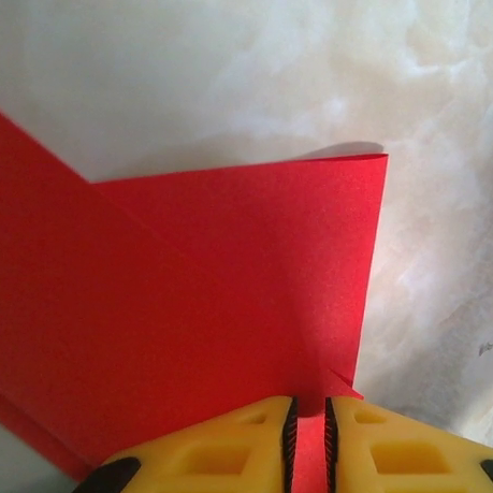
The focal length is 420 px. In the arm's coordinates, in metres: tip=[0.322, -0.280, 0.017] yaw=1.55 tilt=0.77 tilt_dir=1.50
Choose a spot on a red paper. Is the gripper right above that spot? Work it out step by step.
Red paper: pixel (139, 310)
Spot straight below the gripper: (307, 414)
Error right in the image ≈ -0.030 m
Error up in the image ≈ 0.041 m
Image right, in the arm's axes = (cos(yaw), sin(yaw)) = (cos(1.55), sin(1.55)) = (0.021, 1.000)
Image up, in the arm's axes = (-sin(yaw), cos(yaw)) = (-1.000, 0.021)
Move = error right * image right + error up * image up = -0.030 * (0.021, 1.000) + 0.041 * (-1.000, 0.021) = (-0.042, -0.029) m
Goal = tip + move = (0.322, -0.280) + (-0.042, -0.029) = (0.280, -0.309) m
Distance to move = sqrt((-0.042)^2 + (-0.029)^2) = 0.051 m
Lined up (within 0.02 m)? 0.051 >= 0.02, so no
